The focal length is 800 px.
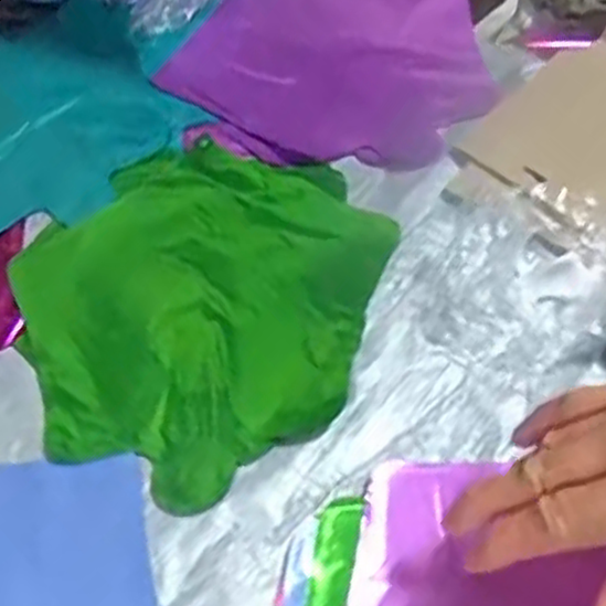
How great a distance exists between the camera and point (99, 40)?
2.072 ft

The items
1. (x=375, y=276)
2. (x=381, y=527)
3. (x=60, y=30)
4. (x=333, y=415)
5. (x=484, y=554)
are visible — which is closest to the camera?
(x=484, y=554)

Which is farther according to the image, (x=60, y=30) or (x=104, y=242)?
(x=60, y=30)

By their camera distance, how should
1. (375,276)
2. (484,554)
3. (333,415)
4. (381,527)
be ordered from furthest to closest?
(375,276) → (333,415) → (381,527) → (484,554)

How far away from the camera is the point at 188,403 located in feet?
1.468

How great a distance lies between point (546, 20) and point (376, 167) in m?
1.383

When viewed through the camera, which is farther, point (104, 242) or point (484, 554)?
point (104, 242)

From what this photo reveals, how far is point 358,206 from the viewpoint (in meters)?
0.526

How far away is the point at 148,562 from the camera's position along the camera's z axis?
0.397 m

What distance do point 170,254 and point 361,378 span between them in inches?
6.23

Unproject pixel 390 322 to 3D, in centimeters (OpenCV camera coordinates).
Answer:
(5.1, 1.2, 46.7)

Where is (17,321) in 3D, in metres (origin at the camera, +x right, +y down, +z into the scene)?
(-0.177, 0.012, 0.500)

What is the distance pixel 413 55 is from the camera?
1.961 feet

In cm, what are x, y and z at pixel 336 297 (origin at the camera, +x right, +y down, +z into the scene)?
(2.0, -0.3, 47.8)

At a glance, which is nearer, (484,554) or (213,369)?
(484,554)

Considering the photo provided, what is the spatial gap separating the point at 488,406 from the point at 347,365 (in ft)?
0.261

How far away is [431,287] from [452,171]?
0.338ft

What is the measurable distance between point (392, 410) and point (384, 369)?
0.082ft

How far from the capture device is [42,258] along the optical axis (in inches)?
20.72

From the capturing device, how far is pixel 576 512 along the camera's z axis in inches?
11.25

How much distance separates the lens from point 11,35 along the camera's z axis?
26.58 inches

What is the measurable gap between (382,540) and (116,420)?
0.161m

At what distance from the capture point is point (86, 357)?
475 mm
